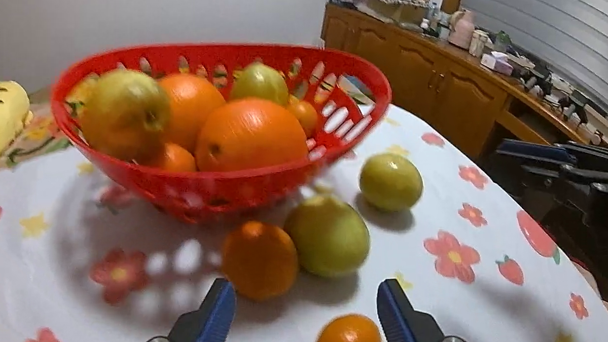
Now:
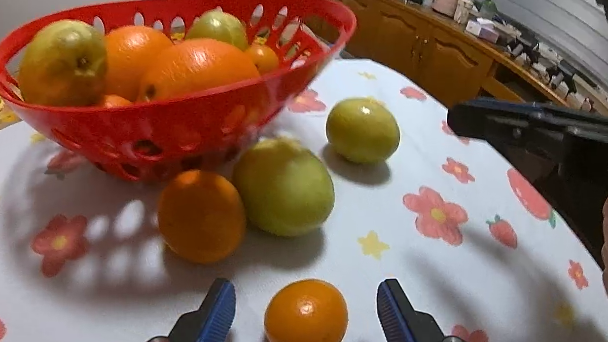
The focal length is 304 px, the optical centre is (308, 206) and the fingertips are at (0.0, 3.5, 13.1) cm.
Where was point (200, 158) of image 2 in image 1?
[257, 209]
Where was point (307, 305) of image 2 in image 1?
[352, 334]
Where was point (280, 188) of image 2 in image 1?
[328, 240]
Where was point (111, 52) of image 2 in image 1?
[172, 105]
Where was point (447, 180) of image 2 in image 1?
[463, 225]
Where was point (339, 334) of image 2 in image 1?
out of view
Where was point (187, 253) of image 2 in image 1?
[248, 291]
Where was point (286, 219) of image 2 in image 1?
[331, 264]
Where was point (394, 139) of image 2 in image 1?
[417, 190]
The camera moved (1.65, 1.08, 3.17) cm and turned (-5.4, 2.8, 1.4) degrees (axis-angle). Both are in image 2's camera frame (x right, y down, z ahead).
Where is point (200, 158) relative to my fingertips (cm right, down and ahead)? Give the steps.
Match in image 1: (257, 209)
Lens distortion: too large to triangulate
Depth by eye ≈ 16.4 cm
Right of the camera ≈ -6.2 cm
Down from the camera ≈ -2.7 cm
From the fingertips = (right, down, depth) − fingertips = (-6.2, -2.7, 16.4) − (0.0, 3.5, 13.1) = (-6.2, -6.2, 3.3) cm
Between the fingers? no
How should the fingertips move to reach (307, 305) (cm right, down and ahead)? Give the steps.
Match in image 1: (352, 334)
Lens distortion: too large to triangulate
Depth by eye ≈ 11.5 cm
Right of the camera ≈ -0.1 cm
Down from the camera ≈ 3.9 cm
From the fingertips = (right, down, depth) − fingertips = (-0.1, 3.9, 11.5) − (0.0, 3.5, 13.1) = (-0.1, 0.4, -1.6) cm
Between the fingers? yes
